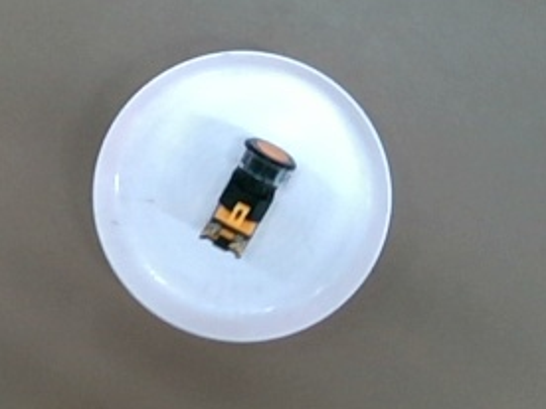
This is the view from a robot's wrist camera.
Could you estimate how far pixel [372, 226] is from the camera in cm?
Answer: 49.4 centimetres.
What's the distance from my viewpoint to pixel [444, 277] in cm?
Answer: 51.2 centimetres.
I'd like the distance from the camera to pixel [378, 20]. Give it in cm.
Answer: 48.0 centimetres.
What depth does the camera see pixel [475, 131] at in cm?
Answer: 49.4 centimetres.
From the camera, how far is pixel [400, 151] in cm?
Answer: 49.6 centimetres.
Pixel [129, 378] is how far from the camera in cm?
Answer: 52.6 centimetres.
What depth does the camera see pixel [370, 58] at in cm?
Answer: 48.5 centimetres.
